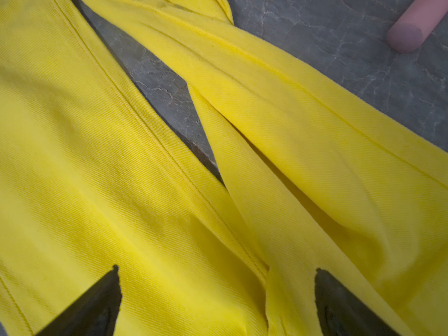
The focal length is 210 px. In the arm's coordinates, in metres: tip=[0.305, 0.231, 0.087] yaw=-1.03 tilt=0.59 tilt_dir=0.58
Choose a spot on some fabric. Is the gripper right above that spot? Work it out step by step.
Fabric: pixel (46, 147)
Going straight down, the gripper lands at: (216, 248)
Gap right in the image ≈ -0.147 m
Gap up in the image ≈ 0.077 m
Image right, in the arm's axes = (cos(yaw), sin(yaw)) = (cos(-1.03), sin(-1.03)) = (0.515, -0.857)
Image up, in the arm's axes = (-sin(yaw), cos(yaw)) = (0.857, 0.515)
Move = gap right × image right + gap up × image up = -0.147 × (0.515, -0.857) + 0.077 × (0.857, 0.515) = (-0.010, 0.166) m
Target = tip + move = (0.305, 0.231) + (-0.010, 0.166) = (0.295, 0.397) m
Distance to move = √((-0.010)² + 0.166²) = 0.166 m
Lined up (within 0.02 m)? 0.166 ≥ 0.02, so no
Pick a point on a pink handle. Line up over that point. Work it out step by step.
Pink handle: pixel (423, 15)
Going straight down, the gripper lands at: (216, 248)
Gap right in the image ≈ 0.160 m
Gap up in the image ≈ 0.170 m
Image right, in the arm's axes = (cos(yaw), sin(yaw)) = (cos(-1.03), sin(-1.03)) = (0.515, -0.857)
Image up, in the arm's axes = (-sin(yaw), cos(yaw)) = (0.857, 0.515)
Move = gap right × image right + gap up × image up = 0.160 × (0.515, -0.857) + 0.170 × (0.857, 0.515) = (0.228, -0.050) m
Target = tip + move = (0.305, 0.231) + (0.228, -0.050) = (0.533, 0.181) m
Distance to move = √(0.228² + (-0.050)²) = 0.233 m
Already lined up (within 0.02 m)? 0.233 ≥ 0.02, so no
